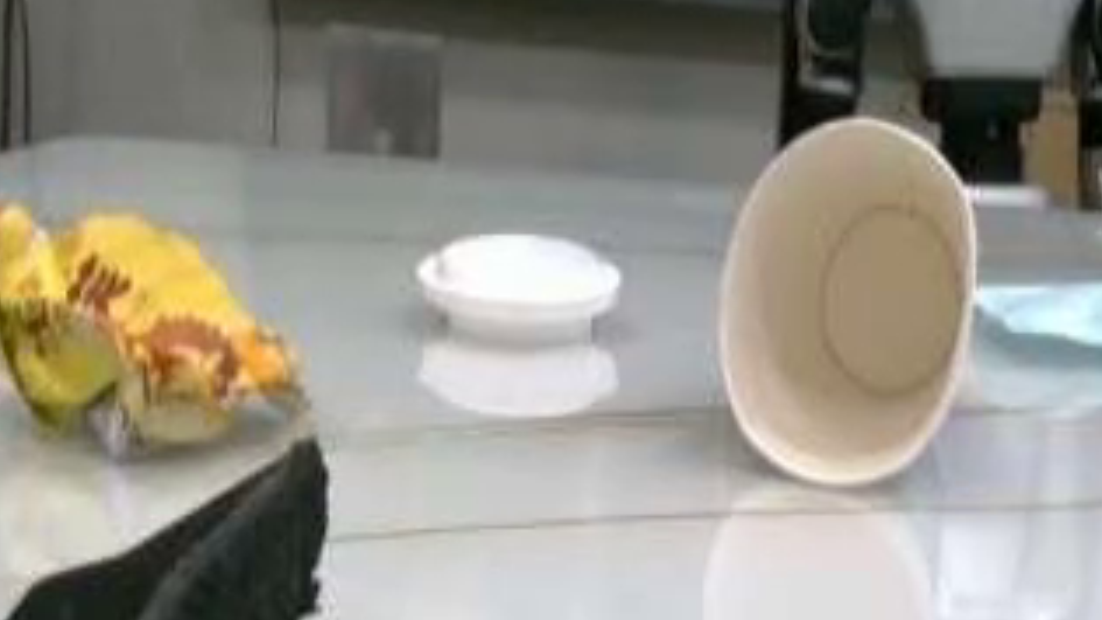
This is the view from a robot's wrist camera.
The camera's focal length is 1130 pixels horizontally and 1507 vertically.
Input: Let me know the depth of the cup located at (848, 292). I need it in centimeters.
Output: 38.8
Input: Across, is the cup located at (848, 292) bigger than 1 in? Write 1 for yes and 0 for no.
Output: 1
